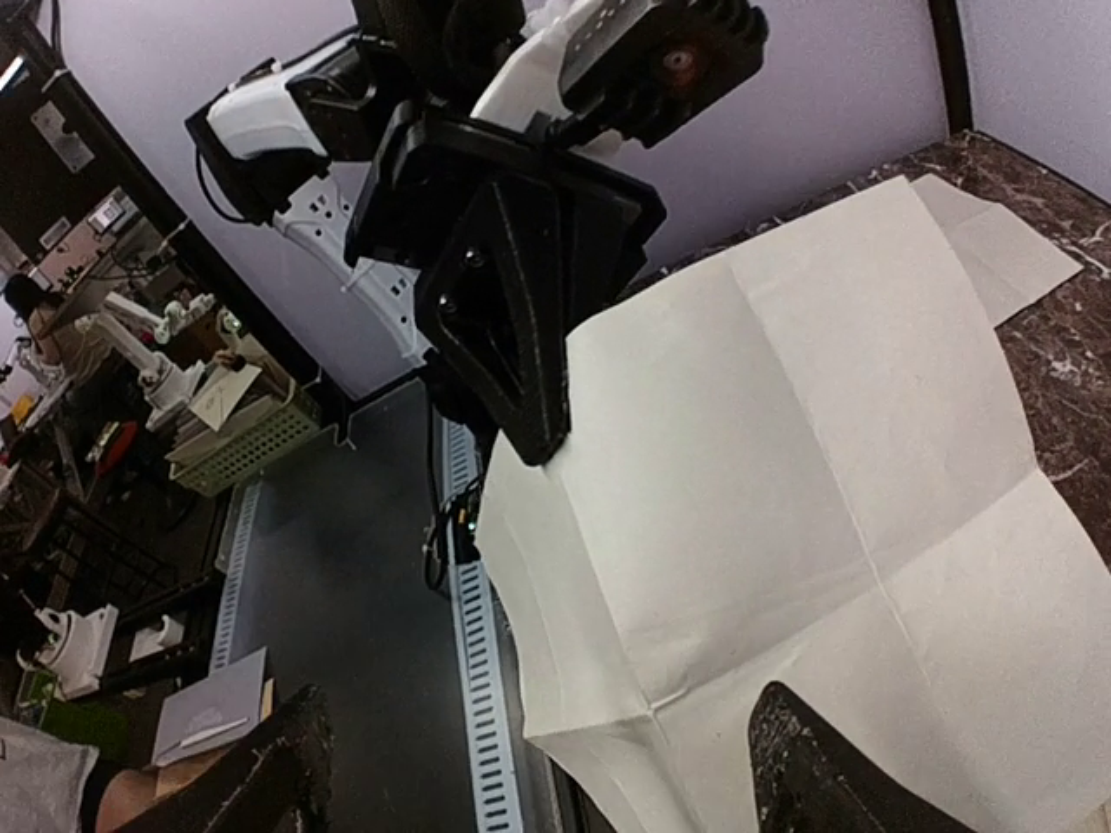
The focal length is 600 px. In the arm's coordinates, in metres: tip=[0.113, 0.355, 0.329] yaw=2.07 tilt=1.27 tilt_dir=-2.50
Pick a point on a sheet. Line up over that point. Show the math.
Sheet: at (795, 493)
Going straight down, the gripper lands at: (757, 827)
Error right in the picture ≈ 0.053 m
Error up in the picture ≈ 0.052 m
Picture right, in the arm's axes = (cos(yaw), sin(yaw)) = (cos(2.07), sin(2.07)) = (-0.479, 0.878)
Picture up, in the arm's axes = (-sin(yaw), cos(yaw)) = (-0.878, -0.479)
Move = error right × picture right + error up × picture up = 0.053 × (-0.479, 0.878) + 0.052 × (-0.878, -0.479) = (-0.071, 0.022) m
Target = tip + move = (0.113, 0.355) + (-0.071, 0.022) = (0.042, 0.377) m
Distance to move = √((-0.071)² + 0.022²) = 0.074 m
Lined up before moving (within 0.02 m)? 0.074 ≥ 0.02, so no
